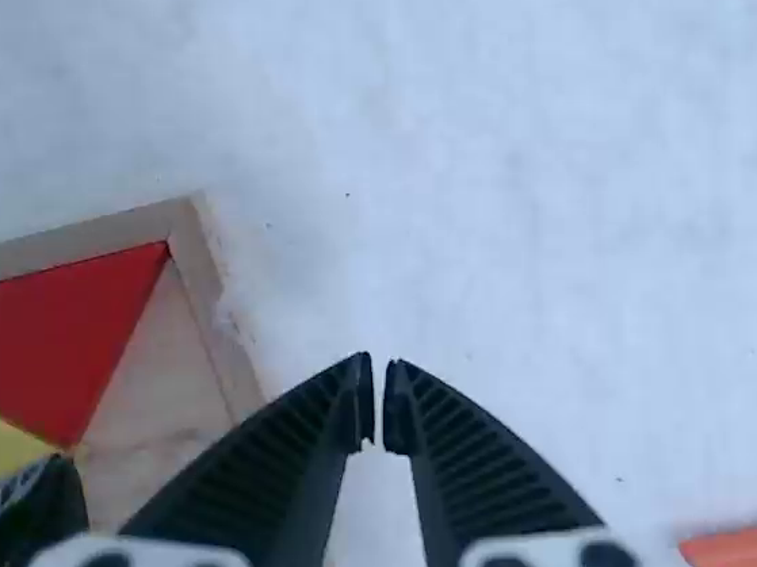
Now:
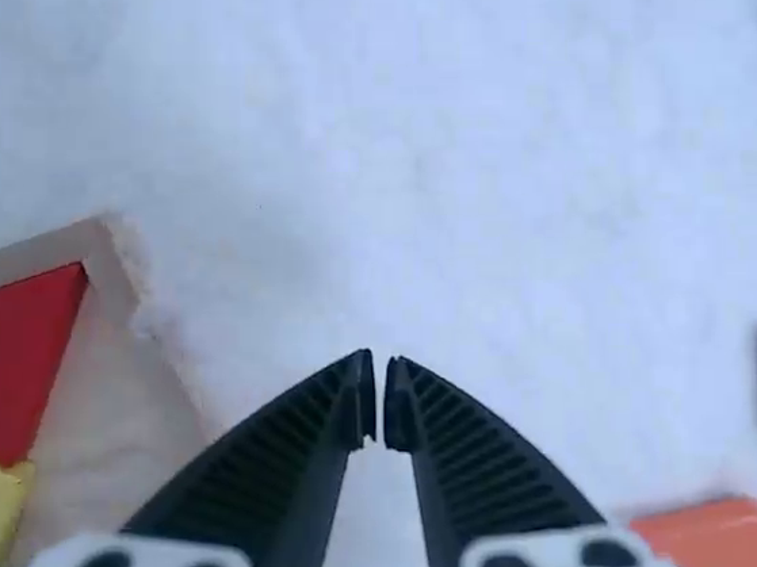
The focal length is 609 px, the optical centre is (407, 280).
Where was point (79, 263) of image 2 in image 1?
[164, 241]
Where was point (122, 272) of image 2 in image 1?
[206, 254]
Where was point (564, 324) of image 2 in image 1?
[646, 337]
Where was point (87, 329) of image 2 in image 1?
[162, 309]
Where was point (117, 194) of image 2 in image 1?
[208, 174]
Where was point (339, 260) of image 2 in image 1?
[426, 257]
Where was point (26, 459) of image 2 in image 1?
[80, 439]
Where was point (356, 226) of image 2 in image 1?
[449, 225]
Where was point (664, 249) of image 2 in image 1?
[756, 270]
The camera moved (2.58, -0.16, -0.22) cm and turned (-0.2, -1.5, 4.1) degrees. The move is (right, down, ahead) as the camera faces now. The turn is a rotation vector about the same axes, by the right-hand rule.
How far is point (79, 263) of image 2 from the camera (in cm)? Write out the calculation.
Match in image 1: (164, 241)
Lens distortion: small
With the camera's turn undone = (164, 241) rotated by (0.2, 1.5, -4.1) degrees = (180, 256)
Shift in x = 180 − 79 = 101 px
Pixels from centre = 180 − 407 = -227 px
Depth = (focal length × move right − pixels from centre × move ahead) / shift = (609 × 2.58 − (-227) × (-0.22)) / 101 = (1571.22 − 49.94) / 101 = 1521.28 / 101 = 15.1 cm
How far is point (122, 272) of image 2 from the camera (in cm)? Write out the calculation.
Match in image 1: (206, 254)
Lens distortion: small
With the camera's turn undone = (206, 254) rotated by (0.2, 1.5, -4.1) degrees = (222, 266)
Shift in x = 222 − 122 = 100 px
Pixels from centre = 222 − 407 = -185 px
Depth = (focal length × move right − pixels from centre × move ahead) / shift = (609 × 2.58 − (-185) × (-0.22)) / 100 = (1571.22 − 40.7) / 100 = 1530.52 / 100 = 15.3 cm
